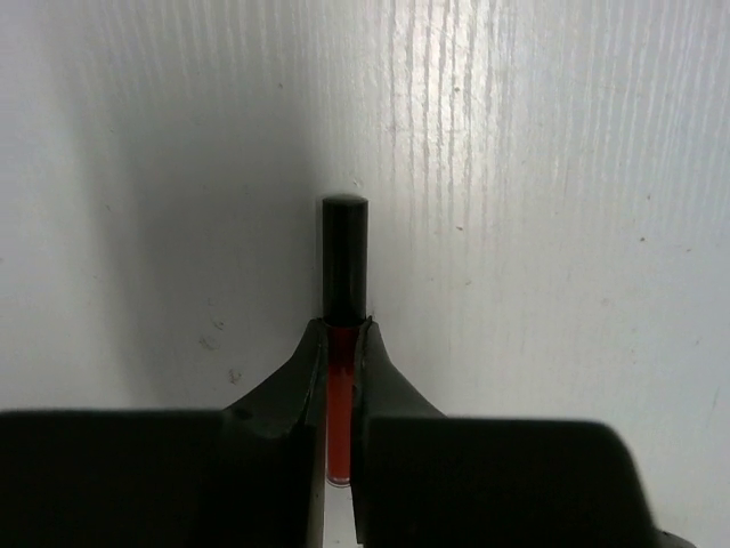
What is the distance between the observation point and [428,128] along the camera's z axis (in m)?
0.129

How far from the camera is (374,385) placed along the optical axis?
0.091 metres

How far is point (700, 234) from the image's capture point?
146mm

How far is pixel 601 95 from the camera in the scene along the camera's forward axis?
0.421ft

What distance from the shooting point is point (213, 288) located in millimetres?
143

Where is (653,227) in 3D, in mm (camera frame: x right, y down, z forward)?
(94, -17, 144)

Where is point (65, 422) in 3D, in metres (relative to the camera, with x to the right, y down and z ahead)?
(-0.023, 0.011, 0.033)

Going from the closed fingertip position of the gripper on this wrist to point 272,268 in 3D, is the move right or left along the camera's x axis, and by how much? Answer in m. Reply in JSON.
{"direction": "left", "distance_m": 0.023}

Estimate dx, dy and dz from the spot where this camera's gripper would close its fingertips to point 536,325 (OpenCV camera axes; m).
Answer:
(0.066, -0.001, 0.005)

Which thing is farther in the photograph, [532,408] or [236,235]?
[532,408]

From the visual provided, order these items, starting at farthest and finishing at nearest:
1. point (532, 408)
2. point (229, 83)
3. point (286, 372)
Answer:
point (532, 408) > point (229, 83) > point (286, 372)

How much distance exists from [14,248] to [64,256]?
0.014m

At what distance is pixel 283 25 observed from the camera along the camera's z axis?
11.7 cm

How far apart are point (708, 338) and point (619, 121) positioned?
89mm

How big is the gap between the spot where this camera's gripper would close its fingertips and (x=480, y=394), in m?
0.057

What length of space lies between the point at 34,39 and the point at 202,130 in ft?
0.152

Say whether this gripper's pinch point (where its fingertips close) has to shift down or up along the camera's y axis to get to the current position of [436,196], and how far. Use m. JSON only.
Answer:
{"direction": "up", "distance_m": 0.042}

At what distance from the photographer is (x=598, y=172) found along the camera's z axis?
13.6 centimetres

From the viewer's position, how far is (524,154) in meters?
0.133

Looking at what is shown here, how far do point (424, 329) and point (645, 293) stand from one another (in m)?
0.077

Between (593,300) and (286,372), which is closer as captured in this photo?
(286,372)

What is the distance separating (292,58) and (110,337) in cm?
10.6

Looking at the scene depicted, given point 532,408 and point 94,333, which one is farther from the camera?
point 532,408

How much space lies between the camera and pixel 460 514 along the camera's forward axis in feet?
0.097

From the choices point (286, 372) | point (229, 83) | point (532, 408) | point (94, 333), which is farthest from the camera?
point (532, 408)

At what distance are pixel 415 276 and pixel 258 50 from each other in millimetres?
80

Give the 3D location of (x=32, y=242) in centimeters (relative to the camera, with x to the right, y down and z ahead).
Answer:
(-10.1, -1.2, 13.4)
